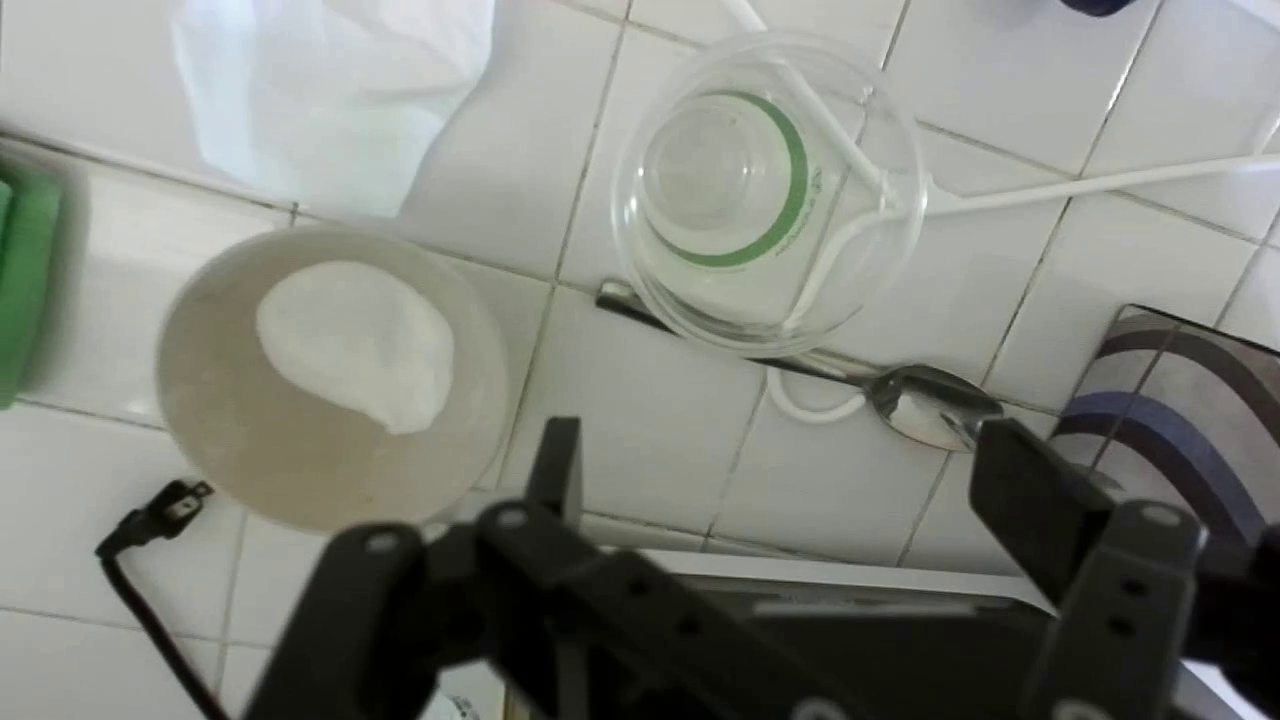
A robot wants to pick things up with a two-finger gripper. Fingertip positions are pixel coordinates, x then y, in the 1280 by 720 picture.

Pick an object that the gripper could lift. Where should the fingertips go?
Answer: [[893, 452], [945, 347]]

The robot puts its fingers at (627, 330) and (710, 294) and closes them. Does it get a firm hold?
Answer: Yes

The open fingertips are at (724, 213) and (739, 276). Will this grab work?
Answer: Yes

